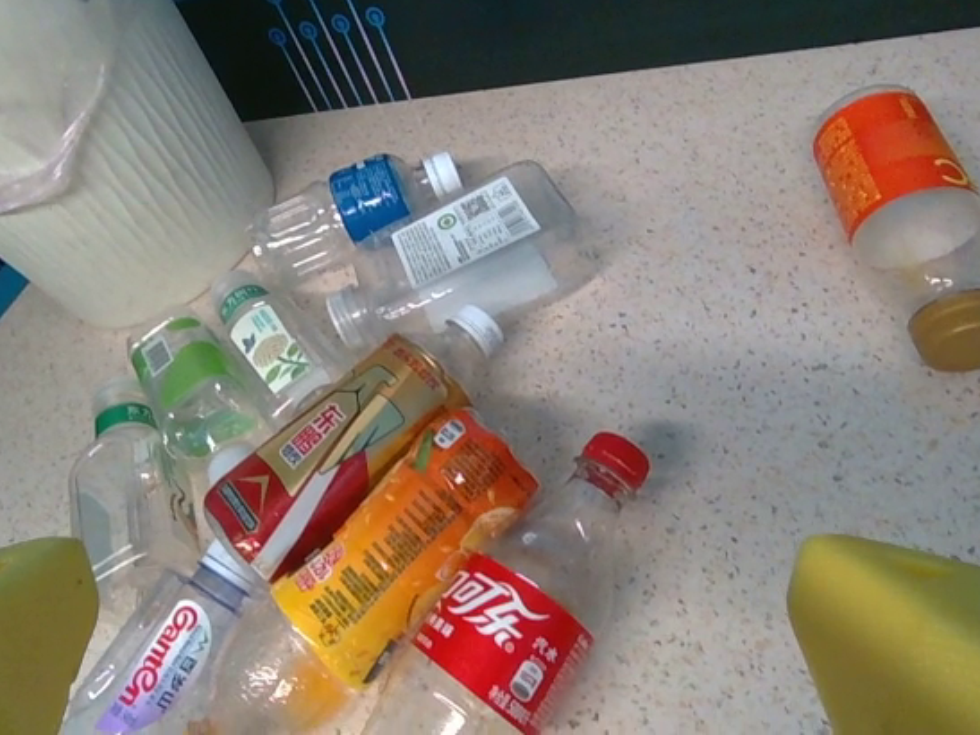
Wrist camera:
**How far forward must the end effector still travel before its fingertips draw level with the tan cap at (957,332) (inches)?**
Approx. 8 in.

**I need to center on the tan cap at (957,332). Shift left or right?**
Pretty sure it's right.

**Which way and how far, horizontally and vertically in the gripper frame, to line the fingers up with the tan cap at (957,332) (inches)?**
Go 9 in right and 3 in down.

